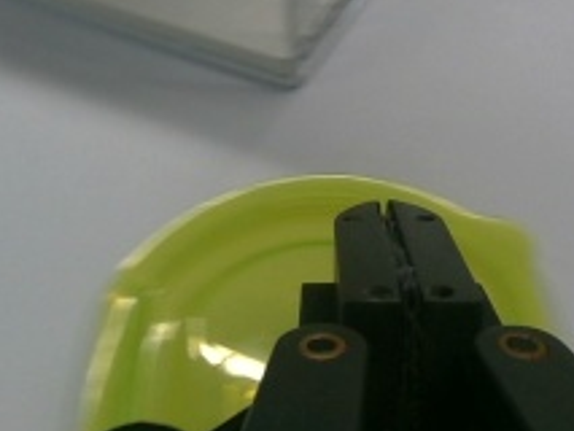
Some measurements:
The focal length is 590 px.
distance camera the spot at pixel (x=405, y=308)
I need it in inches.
around 3.1 in
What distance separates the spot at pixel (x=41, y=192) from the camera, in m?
around 0.243 m
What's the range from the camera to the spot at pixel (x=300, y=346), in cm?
around 7.3 cm
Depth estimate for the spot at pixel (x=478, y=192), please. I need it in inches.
around 9.1 in
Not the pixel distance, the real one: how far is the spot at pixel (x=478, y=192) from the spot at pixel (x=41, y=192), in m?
around 0.176 m
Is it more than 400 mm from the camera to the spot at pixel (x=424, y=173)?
no
